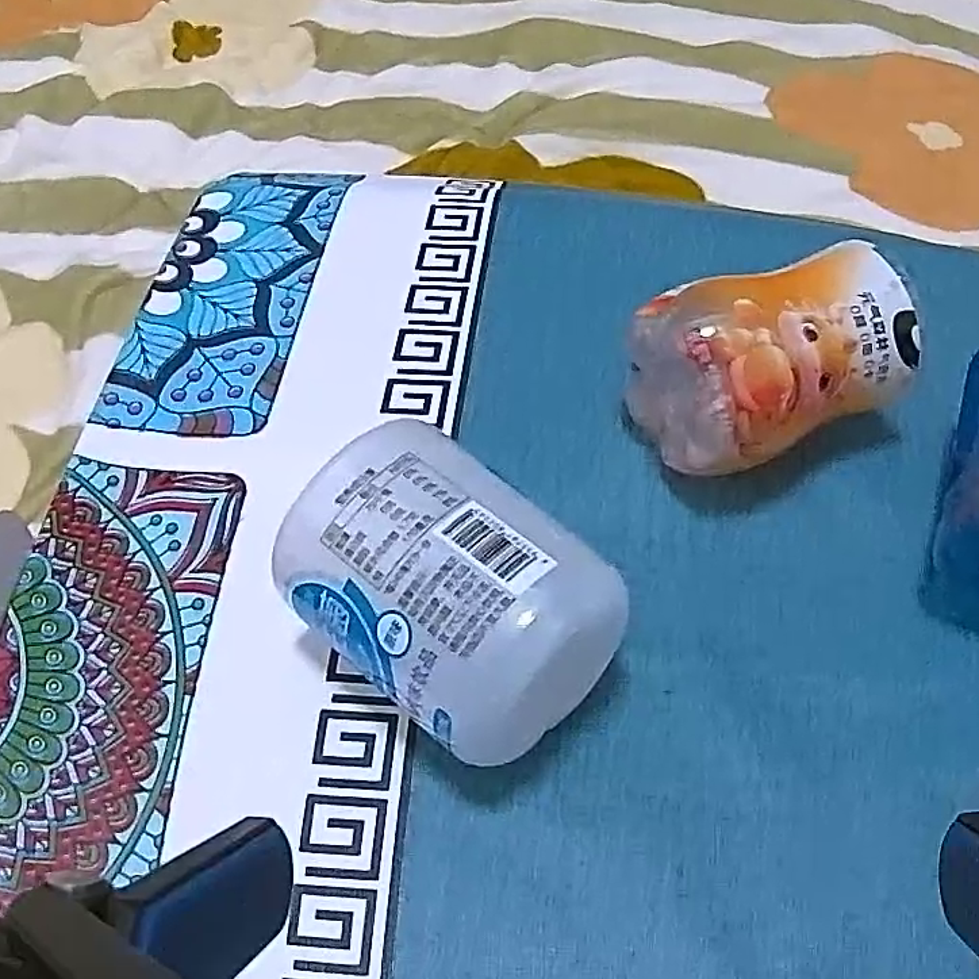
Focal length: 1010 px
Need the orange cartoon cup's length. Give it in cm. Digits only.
9.6

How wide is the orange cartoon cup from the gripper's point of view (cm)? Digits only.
5.2

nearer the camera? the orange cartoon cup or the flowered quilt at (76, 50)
orange cartoon cup

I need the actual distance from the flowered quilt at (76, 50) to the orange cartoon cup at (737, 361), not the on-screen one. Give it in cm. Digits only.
88.7

